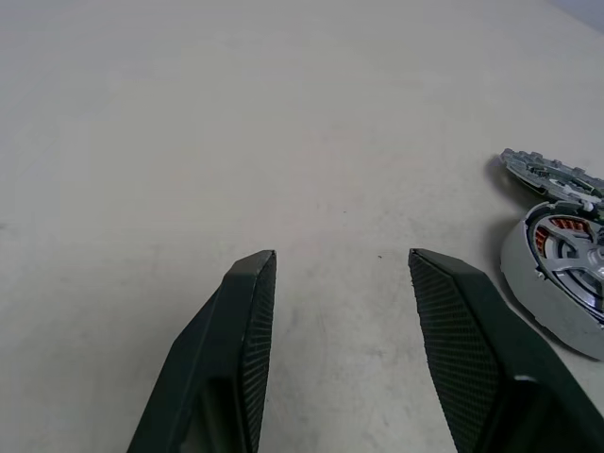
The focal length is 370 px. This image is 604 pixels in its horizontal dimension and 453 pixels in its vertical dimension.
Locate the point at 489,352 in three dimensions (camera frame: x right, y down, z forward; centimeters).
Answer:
(3.1, 2.1, 6.1)

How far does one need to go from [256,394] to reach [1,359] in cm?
10.4

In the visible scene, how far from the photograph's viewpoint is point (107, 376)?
124mm

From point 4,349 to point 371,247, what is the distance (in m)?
0.149

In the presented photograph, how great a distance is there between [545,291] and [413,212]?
0.233 feet

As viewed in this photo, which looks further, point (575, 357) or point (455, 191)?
point (455, 191)

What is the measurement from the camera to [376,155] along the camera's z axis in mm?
226

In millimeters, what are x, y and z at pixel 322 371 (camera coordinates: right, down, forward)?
(8, 54, 139)

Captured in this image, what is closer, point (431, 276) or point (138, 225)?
point (431, 276)

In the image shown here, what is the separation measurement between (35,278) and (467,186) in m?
0.223

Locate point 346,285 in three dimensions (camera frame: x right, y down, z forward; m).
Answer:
(0.020, 0.026, 0.166)

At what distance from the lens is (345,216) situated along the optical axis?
0.628ft

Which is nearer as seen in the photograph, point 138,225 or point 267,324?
point 267,324

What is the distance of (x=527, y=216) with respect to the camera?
0.178 metres

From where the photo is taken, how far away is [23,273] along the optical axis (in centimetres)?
14.2

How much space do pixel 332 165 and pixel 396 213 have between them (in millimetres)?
46

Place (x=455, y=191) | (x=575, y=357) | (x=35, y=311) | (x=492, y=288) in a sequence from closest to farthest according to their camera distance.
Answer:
1. (x=492, y=288)
2. (x=35, y=311)
3. (x=575, y=357)
4. (x=455, y=191)

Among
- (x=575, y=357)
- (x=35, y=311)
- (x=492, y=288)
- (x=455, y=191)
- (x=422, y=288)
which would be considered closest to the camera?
(x=492, y=288)

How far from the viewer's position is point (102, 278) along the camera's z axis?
0.481ft

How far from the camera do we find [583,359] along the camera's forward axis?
163 millimetres

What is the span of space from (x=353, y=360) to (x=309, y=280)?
3.8cm

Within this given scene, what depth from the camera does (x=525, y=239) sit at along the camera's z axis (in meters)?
0.171

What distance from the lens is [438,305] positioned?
83 millimetres
